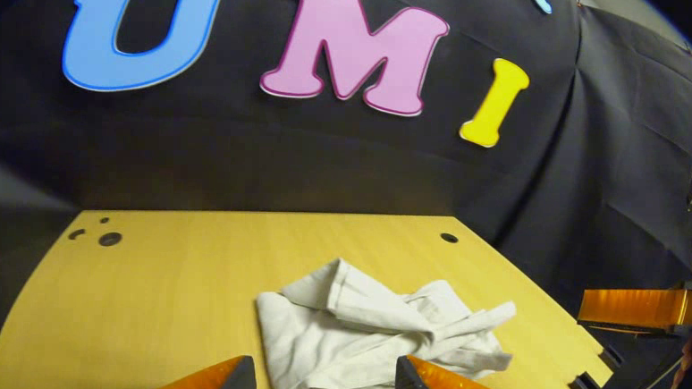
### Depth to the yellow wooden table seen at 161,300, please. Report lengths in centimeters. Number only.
34.1

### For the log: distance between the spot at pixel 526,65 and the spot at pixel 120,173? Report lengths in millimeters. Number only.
1094

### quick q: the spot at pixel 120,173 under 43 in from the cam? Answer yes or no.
yes

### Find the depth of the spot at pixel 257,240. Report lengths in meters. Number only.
0.569

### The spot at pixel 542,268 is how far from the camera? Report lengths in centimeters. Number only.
89.1

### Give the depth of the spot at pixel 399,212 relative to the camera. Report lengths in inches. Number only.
32.7

